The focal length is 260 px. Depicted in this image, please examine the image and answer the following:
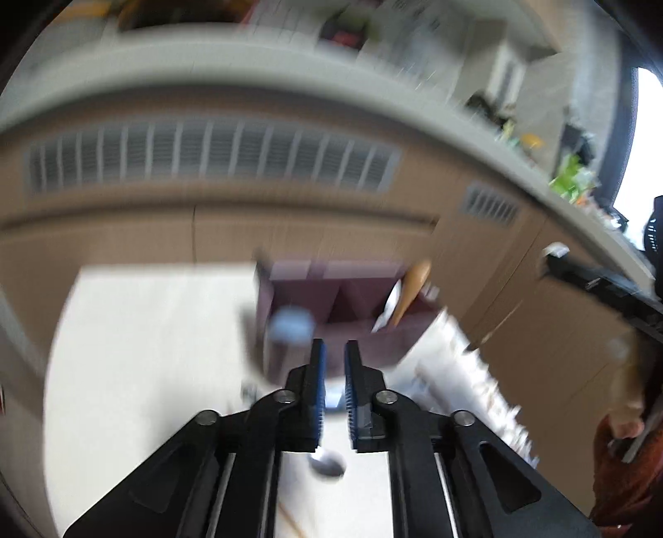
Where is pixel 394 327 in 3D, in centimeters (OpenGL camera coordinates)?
(5.7, -4.5, -22.9)

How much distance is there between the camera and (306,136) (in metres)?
0.286

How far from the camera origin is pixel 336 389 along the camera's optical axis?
0.894 feet

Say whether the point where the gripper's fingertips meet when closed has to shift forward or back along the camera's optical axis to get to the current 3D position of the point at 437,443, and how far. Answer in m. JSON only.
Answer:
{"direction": "back", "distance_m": 0.070}

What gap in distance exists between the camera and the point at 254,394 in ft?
0.791

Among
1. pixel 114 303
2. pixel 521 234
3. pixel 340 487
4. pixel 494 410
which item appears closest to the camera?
pixel 340 487

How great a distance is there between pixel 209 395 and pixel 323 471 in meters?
0.138

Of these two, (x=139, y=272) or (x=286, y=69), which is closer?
(x=286, y=69)

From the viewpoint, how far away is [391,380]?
0.996 ft

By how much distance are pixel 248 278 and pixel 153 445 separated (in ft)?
0.882

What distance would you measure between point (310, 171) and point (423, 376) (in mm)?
319

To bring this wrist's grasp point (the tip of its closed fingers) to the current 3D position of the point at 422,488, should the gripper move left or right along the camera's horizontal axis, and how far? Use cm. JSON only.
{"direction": "right", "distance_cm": 2.1}

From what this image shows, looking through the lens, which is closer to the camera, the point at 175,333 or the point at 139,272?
the point at 175,333

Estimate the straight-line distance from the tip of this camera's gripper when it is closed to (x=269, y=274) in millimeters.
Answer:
125

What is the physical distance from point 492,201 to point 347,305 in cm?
47.8

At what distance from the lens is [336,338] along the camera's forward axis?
20.3cm

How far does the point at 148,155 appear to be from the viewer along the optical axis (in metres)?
0.219

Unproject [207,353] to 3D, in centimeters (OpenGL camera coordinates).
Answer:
(-14.3, -8.4, -25.9)

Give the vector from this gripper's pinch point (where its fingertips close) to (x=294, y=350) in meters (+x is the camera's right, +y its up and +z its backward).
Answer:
(-0.029, -0.020, -0.059)

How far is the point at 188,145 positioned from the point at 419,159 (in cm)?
34.0

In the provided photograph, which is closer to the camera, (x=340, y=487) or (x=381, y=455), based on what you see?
(x=340, y=487)

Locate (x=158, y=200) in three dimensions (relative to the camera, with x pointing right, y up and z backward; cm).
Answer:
(-22.7, 10.2, -26.4)

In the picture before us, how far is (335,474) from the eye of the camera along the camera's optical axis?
0.644 feet

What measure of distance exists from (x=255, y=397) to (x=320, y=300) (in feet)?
0.416

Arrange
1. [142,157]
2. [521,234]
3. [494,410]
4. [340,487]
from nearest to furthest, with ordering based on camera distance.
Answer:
[340,487] < [142,157] < [494,410] < [521,234]

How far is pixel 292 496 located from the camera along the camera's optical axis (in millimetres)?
168

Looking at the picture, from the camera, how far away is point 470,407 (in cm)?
28.8
